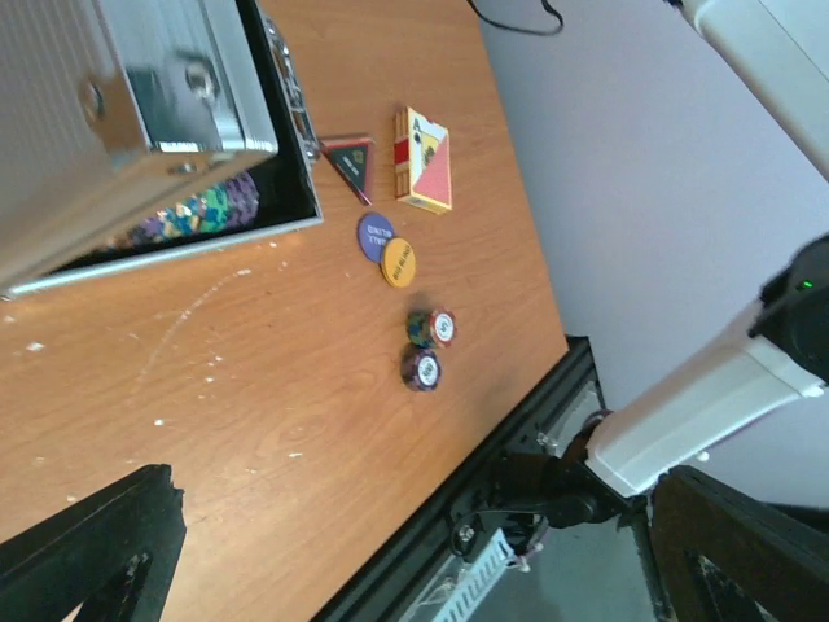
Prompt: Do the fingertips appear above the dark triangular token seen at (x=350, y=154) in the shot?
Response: No

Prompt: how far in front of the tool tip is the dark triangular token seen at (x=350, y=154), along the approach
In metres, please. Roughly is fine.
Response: Approximately 0.40m

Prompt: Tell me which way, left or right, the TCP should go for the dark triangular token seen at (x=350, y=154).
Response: Left

